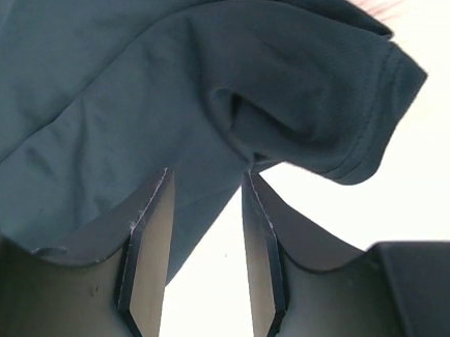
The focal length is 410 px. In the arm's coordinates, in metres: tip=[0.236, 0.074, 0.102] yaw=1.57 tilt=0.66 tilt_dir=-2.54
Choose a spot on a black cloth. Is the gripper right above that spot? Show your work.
Black cloth: at (124, 38)
Where the gripper would land: (245, 141)
Offset right in the image ≈ -0.093 m
Offset up in the image ≈ 0.037 m
Image right, in the arm's axes = (cos(yaw), sin(yaw)) = (cos(1.57), sin(1.57)) = (0.001, 1.000)
Image up, in the arm's axes = (-sin(yaw), cos(yaw)) = (-1.000, 0.001)
Move = offset right × image right + offset up × image up = -0.093 × (0.001, 1.000) + 0.037 × (-1.000, 0.001) = (-0.037, -0.093) m
New position = tip + move = (0.236, 0.074) + (-0.037, -0.093) = (0.199, -0.019) m
Length of the move = √((-0.037)² + (-0.093)²) = 0.100 m
Lined up (within 0.02 m)? 0.100 ≥ 0.02, so no
